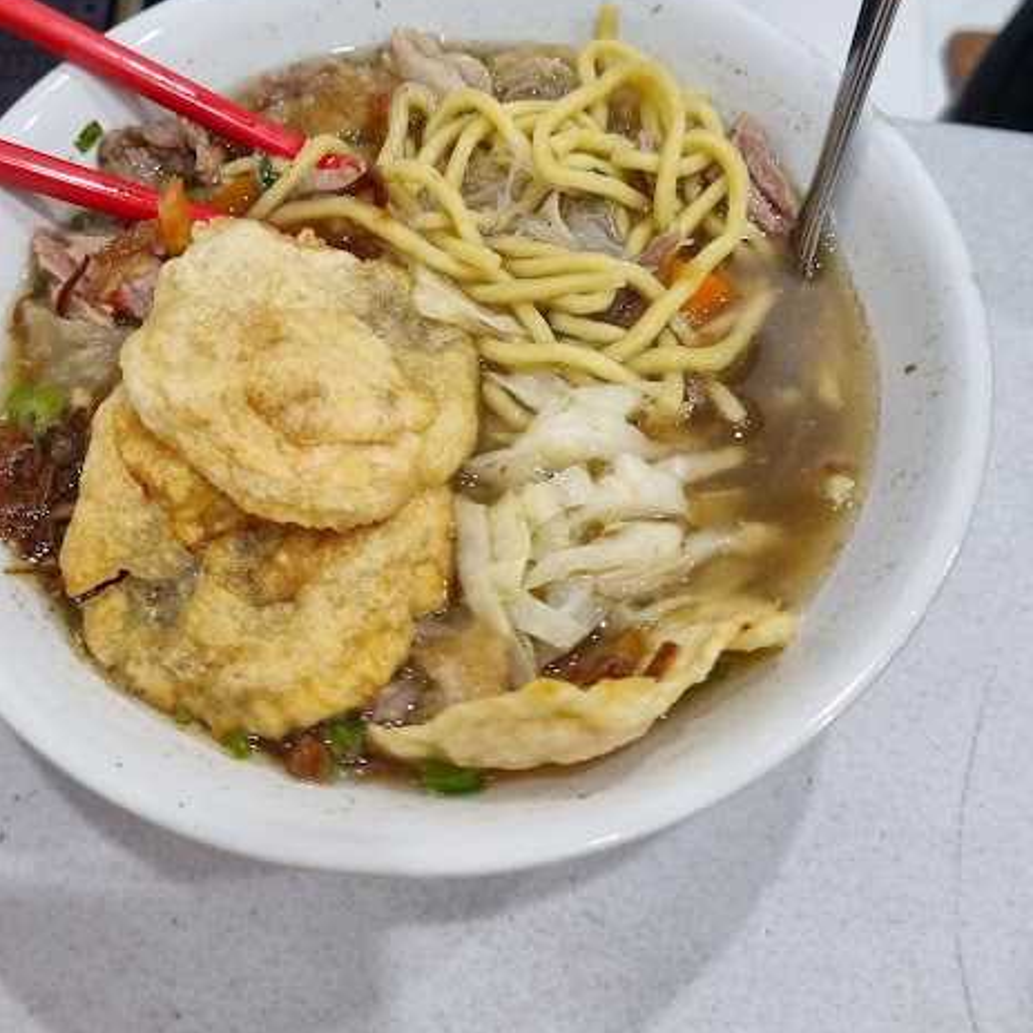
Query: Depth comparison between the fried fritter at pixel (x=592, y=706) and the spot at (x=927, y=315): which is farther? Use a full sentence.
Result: Of the fried fritter at pixel (x=592, y=706) and the spot at (x=927, y=315), the camera is farther from the spot at (x=927, y=315).
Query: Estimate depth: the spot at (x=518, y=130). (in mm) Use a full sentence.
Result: From the lens, the spot at (x=518, y=130) is about 475 millimetres away.
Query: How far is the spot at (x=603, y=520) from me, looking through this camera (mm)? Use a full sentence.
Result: The range from the camera to the spot at (x=603, y=520) is 419 millimetres.
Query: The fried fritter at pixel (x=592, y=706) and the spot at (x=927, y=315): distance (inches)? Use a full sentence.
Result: Between the fried fritter at pixel (x=592, y=706) and the spot at (x=927, y=315), the distance is 4.6 inches.
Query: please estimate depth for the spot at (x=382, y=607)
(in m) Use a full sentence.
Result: Relative to the camera, the spot at (x=382, y=607) sits at a depth of 0.394 metres.
